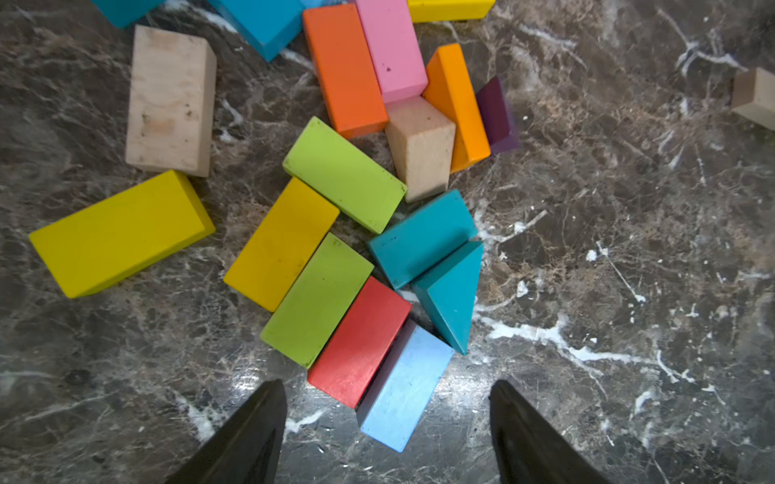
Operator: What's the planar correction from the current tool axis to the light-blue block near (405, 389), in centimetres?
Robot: Shift 1.2 cm to the right and 4.8 cm down.
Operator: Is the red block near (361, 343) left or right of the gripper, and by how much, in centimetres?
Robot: Just about 1.2 cm to the left.
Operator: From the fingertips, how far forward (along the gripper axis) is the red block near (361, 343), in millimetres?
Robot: Still 43 mm.
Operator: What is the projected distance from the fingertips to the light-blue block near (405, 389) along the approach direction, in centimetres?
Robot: Close to 3.7 cm.
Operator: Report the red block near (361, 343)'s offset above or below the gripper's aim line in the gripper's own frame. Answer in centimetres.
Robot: The gripper's vertical error to the red block near (361, 343), expressed in its own frame, is 2.2 cm down.
